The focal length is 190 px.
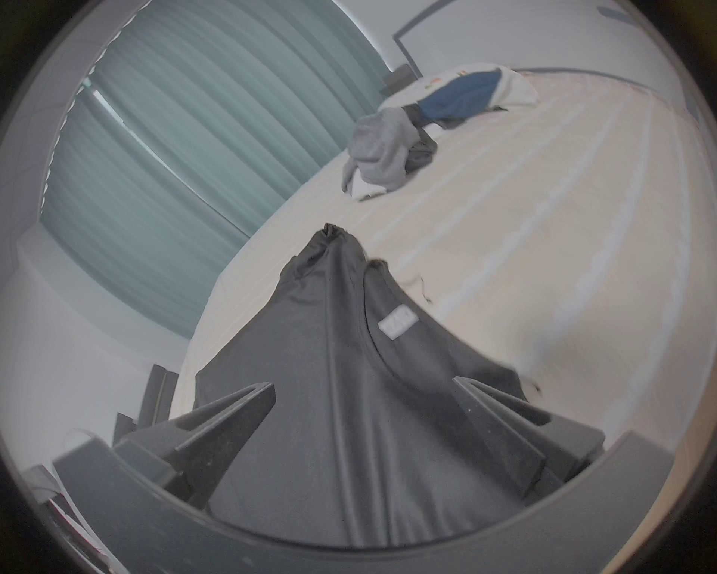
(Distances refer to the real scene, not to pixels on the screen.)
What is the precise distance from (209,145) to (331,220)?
4.600 feet

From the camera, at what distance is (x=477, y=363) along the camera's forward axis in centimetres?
11.9

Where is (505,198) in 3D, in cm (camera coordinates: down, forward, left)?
(-10.1, 17.6, -16.8)

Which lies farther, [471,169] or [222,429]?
[471,169]

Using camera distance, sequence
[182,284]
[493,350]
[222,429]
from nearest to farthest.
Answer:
[222,429], [493,350], [182,284]

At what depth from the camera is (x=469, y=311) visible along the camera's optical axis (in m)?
0.15

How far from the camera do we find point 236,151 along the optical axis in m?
1.05

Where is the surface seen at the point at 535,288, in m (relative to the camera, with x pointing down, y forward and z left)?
(0.001, 0.118, -0.139)

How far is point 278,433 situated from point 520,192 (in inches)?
15.36

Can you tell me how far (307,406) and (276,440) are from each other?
66 mm

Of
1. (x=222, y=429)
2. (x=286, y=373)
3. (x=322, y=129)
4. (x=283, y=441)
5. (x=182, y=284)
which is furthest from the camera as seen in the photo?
(x=182, y=284)

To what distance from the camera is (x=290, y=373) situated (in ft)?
0.73

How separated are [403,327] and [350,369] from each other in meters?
0.06

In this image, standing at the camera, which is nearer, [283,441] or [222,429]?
[222,429]

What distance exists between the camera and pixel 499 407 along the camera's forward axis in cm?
5.3

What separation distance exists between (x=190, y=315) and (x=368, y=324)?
8.039 feet

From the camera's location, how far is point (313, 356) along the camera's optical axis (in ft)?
0.71

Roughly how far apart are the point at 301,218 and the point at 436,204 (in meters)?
0.49

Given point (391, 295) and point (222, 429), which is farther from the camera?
point (391, 295)

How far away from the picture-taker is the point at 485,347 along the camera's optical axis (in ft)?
0.41

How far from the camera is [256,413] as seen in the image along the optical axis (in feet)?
0.23

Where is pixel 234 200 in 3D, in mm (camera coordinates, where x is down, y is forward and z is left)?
(-657, 1232, 935)

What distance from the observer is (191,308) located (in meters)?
1.68
